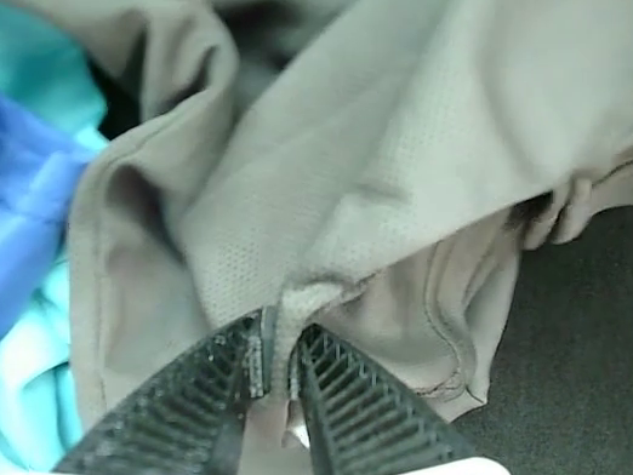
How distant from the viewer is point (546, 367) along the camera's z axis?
0.704ft

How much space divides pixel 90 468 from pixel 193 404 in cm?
2.0

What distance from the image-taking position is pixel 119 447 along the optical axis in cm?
8.8

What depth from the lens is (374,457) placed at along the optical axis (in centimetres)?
8.9

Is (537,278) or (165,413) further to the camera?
(537,278)

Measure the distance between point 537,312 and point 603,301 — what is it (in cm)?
2.5

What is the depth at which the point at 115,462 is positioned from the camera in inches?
3.34

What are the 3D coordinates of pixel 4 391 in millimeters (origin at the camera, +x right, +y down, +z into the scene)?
(-89, 44, 161)

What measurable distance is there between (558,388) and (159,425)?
6.94 inches

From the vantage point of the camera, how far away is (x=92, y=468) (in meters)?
0.083

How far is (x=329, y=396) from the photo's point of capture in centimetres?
10.3

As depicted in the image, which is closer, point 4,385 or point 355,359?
point 355,359

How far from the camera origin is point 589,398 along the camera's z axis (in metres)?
0.215

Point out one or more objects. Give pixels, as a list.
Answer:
- blue shirt (0, 230)
- teal shirt (24, 50)

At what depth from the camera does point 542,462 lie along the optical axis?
222mm

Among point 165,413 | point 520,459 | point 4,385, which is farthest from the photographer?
point 520,459

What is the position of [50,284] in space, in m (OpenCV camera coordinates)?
(-0.077, 0.014, 0.163)
